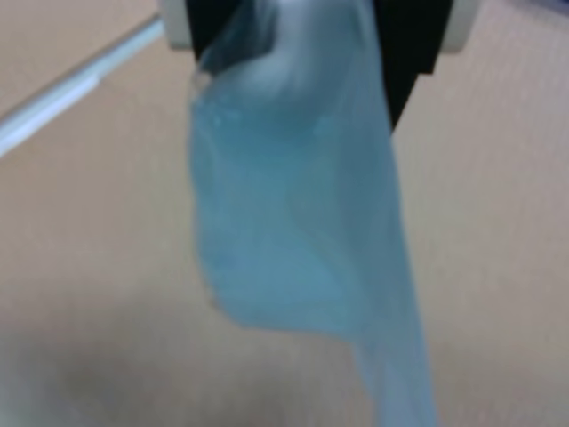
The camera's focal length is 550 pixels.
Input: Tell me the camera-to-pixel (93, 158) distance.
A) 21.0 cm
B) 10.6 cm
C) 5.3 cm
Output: A)
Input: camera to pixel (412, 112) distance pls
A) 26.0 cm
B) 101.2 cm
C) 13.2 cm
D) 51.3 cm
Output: A)
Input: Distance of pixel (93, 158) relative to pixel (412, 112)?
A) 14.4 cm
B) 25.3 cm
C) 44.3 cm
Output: A)
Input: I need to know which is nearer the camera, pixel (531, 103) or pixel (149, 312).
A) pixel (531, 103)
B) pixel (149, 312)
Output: B)
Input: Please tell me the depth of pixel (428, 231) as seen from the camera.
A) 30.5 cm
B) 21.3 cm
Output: B)
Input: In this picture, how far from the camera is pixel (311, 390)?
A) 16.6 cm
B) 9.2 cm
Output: A)
